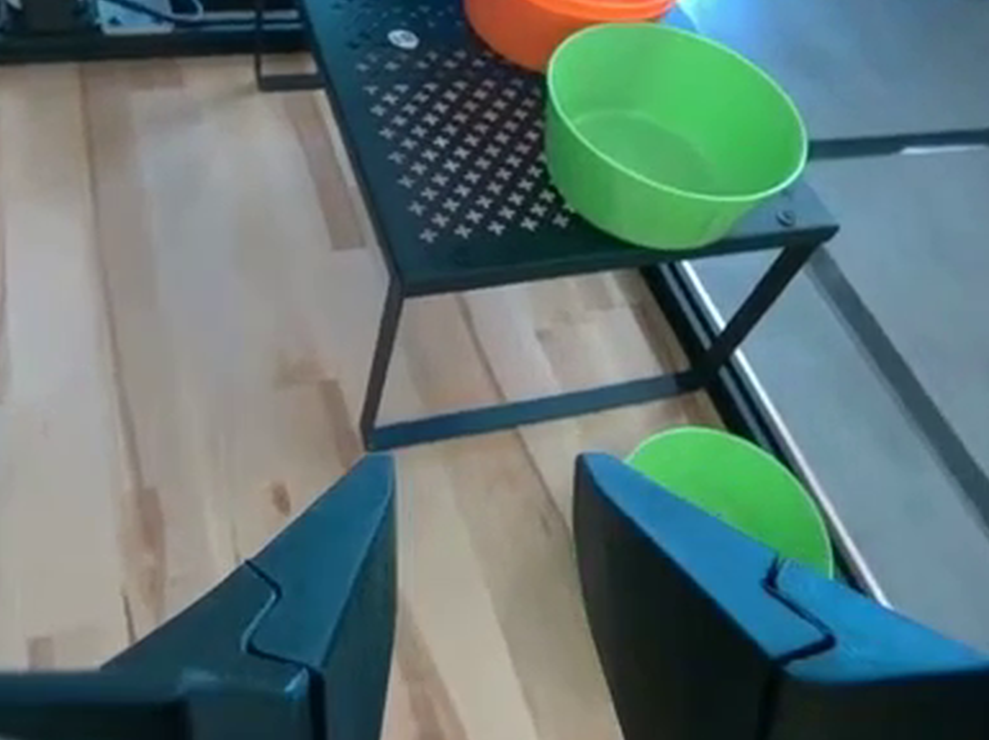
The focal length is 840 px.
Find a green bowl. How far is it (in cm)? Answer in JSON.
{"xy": [671, 129], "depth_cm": 42.2}
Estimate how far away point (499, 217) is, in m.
0.374
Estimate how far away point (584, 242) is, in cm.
37.5
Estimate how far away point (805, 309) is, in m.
1.805
